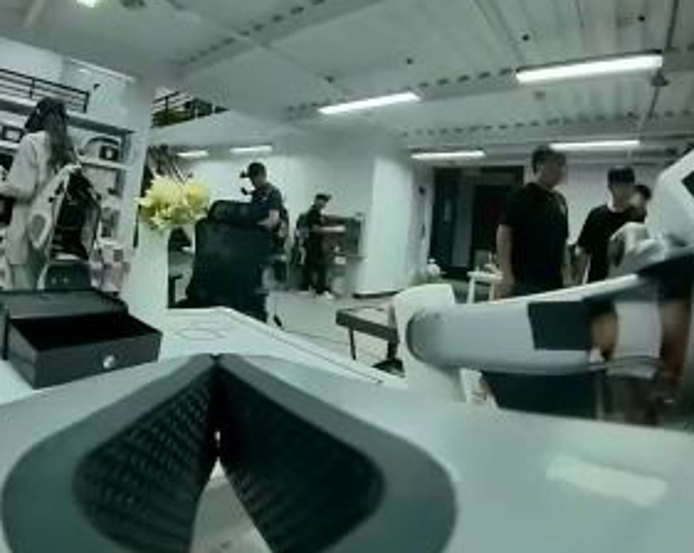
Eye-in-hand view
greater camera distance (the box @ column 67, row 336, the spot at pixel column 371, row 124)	spot at pixel column 371, row 124
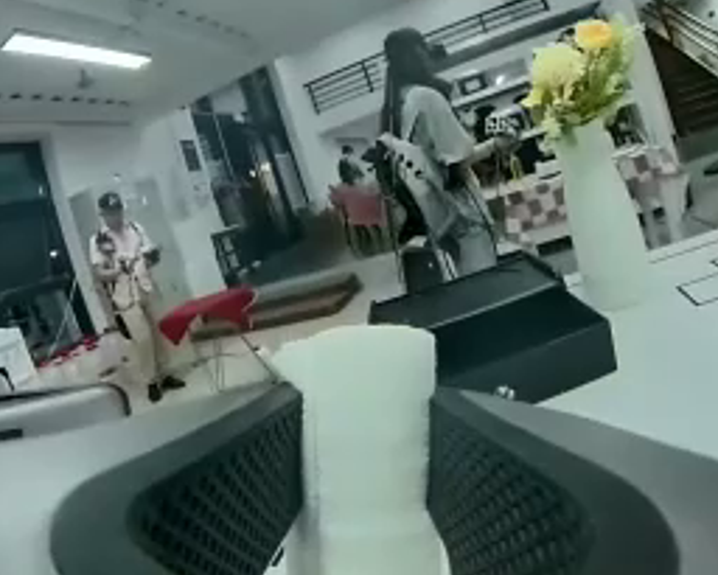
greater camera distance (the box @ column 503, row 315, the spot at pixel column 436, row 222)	spot at pixel column 436, row 222
